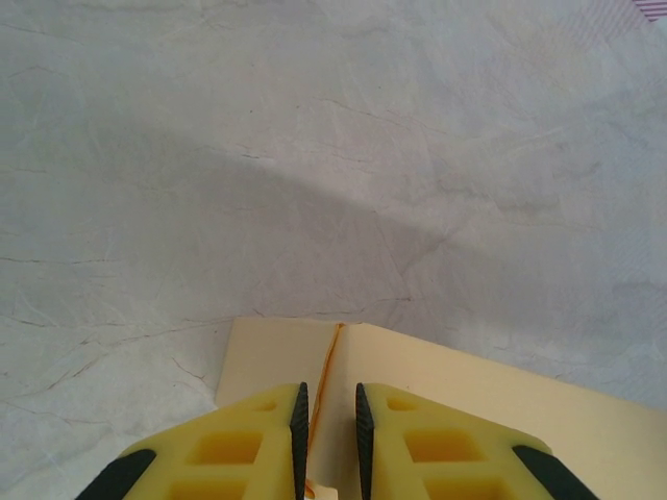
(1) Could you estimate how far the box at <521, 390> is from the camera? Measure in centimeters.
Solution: 13.3 cm
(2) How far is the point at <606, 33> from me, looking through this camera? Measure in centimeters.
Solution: 44.7 cm
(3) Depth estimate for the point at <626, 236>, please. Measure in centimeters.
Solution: 42.7 cm
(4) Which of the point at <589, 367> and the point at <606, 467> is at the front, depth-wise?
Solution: The point at <606, 467>
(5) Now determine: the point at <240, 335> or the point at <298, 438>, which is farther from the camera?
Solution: The point at <240, 335>
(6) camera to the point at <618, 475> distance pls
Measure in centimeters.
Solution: 14.3 cm
